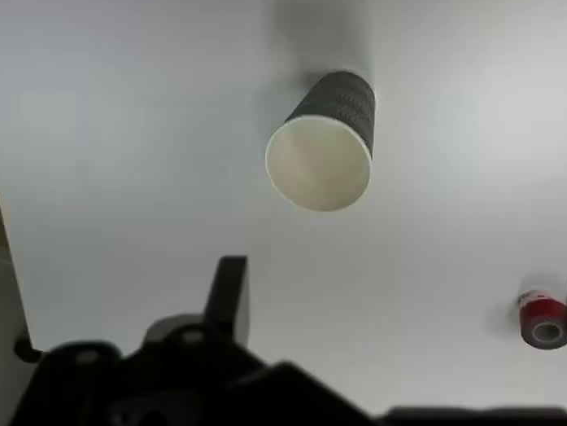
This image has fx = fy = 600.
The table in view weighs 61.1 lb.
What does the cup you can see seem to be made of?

It seems to be made of paper.

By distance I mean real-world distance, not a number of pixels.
How far is the spot at pixel (59,50) from the spot at pixel (397,15)?

The spot at pixel (59,50) and the spot at pixel (397,15) sit about 34.5 cm from each other.

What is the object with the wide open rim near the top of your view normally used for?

Holding drinks

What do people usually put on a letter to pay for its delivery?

A postage stamp

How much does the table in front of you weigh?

The table weighs 61.1 lb.

Measured from the camera, is the spot at pixel (542,320) farther than the spot at pixel (481,17)?

yes

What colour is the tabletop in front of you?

The tabletop is white.

